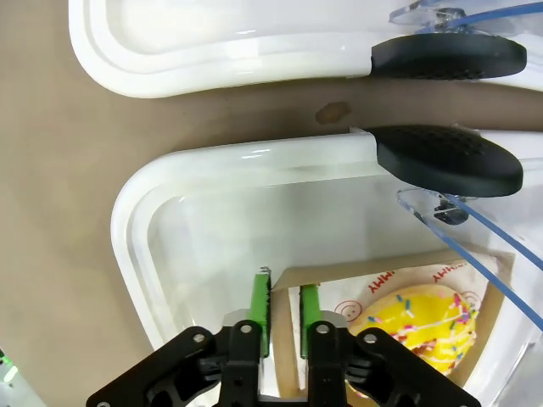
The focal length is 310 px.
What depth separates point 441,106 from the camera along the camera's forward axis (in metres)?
0.14

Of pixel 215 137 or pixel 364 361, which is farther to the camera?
pixel 215 137

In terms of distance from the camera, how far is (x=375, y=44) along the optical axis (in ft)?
0.36

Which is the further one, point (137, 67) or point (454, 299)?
point (454, 299)

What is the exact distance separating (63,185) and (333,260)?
6.60 inches

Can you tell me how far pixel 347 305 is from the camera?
0.589 ft

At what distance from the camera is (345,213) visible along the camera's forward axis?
15.6 centimetres

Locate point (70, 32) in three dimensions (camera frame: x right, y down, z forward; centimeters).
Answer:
(-9.0, -8.1, 9.9)

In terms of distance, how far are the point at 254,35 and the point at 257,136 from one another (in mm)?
50

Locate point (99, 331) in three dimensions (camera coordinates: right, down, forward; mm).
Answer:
(-135, 93, 201)

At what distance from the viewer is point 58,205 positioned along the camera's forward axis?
161mm

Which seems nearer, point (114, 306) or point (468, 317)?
point (468, 317)

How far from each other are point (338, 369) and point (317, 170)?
0.08 m

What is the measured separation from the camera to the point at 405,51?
0.271 feet

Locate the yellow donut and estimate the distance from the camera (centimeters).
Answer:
[424, 326], 15.4 centimeters

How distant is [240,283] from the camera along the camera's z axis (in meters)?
0.17

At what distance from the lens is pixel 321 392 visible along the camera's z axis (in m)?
0.07

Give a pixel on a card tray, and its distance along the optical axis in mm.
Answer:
[382,266], 165 mm

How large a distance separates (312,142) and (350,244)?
0.219 ft
